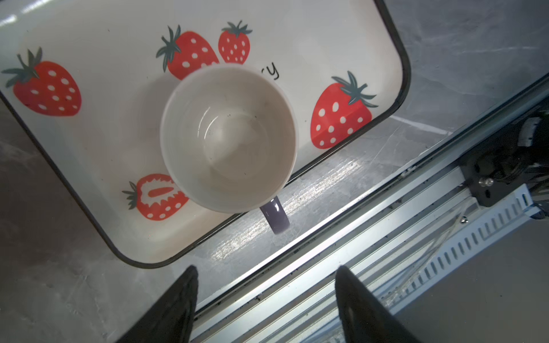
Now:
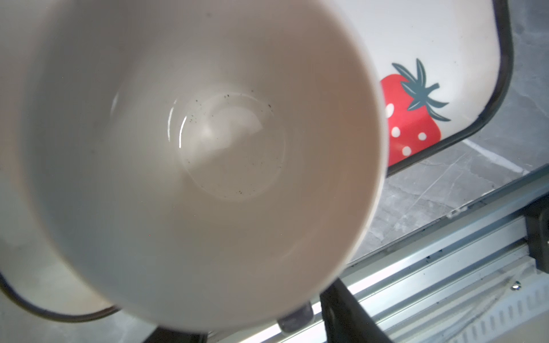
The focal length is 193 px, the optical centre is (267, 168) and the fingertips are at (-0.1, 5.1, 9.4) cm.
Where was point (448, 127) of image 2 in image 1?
[376, 110]
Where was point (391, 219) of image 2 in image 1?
[353, 181]
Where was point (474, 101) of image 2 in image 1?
[391, 91]
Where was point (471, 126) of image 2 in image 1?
[391, 107]
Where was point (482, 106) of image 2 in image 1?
[397, 93]
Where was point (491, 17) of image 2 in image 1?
[387, 35]
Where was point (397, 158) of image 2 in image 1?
[344, 136]
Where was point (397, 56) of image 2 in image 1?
[336, 71]
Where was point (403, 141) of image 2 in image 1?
[348, 124]
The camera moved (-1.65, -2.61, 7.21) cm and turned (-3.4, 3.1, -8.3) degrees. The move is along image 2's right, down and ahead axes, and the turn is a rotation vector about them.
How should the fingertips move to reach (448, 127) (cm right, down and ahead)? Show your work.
In image 1: (376, 110)
Lens distortion: small
Without the rotation = (376, 110) rotated by (3.4, -3.1, 8.3) degrees = (372, 115)
Shift in x = 372 - 448 = -76 px
Pixels from centre = 372 - 267 = 105 px
Depth = (focal length × move right - pixels from centre × move ahead) / shift = (193 × (-1.65) - 105 × 7.21) / (-76) = (-318.45 - 757.05) / (-76) = -1075.5 / (-76) = 14.2 cm
Right of the camera ≈ 13.4 cm
Down from the camera ≈ -2.8 cm
Offset = (right, down, depth) - fingertips = (13.4, -2.8, 14.2) - (-0.1, 5.1, 9.4) = (13.5, -7.9, 4.8) cm
Is that point where the fingertips would close? no
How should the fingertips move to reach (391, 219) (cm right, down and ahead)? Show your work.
In image 1: (353, 181)
Lens distortion: small
Without the rotation = (353, 181) rotated by (3.4, -3.1, 8.3) degrees = (339, 181)
Shift in x = 339 - 391 = -52 px
Pixels from centre = 339 - 267 = 72 px
Depth = (focal length × move right - pixels from centre × move ahead) / shift = (193 × (-1.65) - 72 × 7.21) / (-52) = (-318.45 - 519.12) / (-52) = -837.57 / (-52) = 16.1 cm
Right of the camera ≈ 10.4 cm
Down from the camera ≈ 4.1 cm
Offset = (right, down, depth) - fingertips = (10.4, 4.1, 16.1) - (-0.1, 5.1, 9.4) = (10.5, -1.0, 6.7) cm
Is that point where the fingertips would close? no
